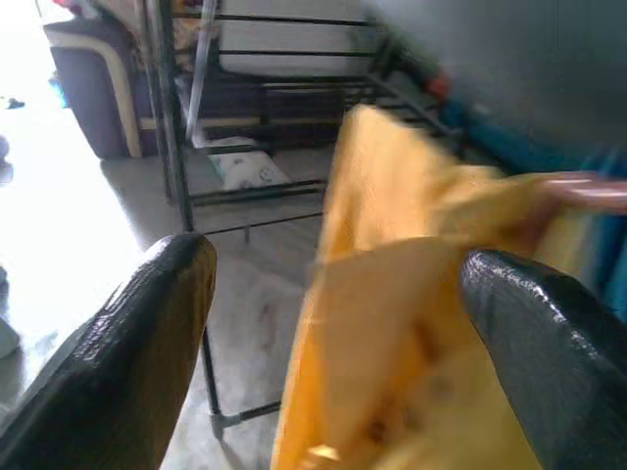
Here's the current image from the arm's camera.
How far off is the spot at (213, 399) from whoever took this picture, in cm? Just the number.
71.5
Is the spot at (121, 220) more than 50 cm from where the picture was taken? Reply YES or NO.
YES.
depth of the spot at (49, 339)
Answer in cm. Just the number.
86.5
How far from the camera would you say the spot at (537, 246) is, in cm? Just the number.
13.4
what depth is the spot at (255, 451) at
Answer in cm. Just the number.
74.1
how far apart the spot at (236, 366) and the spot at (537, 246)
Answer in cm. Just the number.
82.1
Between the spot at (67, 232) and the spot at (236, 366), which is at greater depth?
spot at (67, 232)
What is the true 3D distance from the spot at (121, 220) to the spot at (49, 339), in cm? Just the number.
41.5
